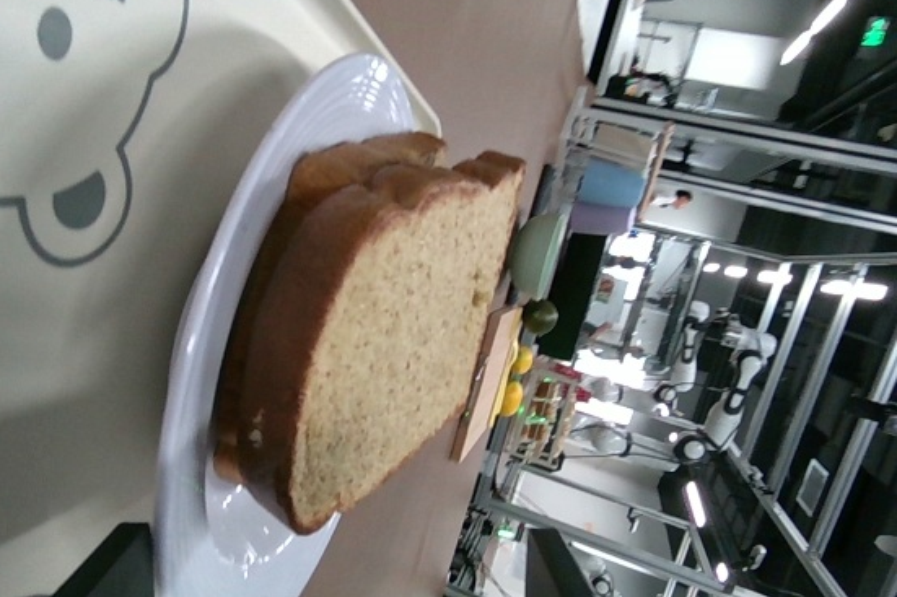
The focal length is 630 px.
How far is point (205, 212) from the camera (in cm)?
20.9
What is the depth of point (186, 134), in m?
0.188
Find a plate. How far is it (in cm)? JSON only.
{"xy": [233, 566], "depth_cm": 20.6}
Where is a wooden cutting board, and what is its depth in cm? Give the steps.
Position in the image: (503, 322)
Endpoints: (468, 452), (510, 307)
Span in the image = √((510 - 468)² + (452 - 307)²) = 151 px
True span ≈ 25.1 cm
Distance = focal length × true span / span in the image = 630 × 25.1 / 151 = 104.7 cm
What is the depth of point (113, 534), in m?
0.142
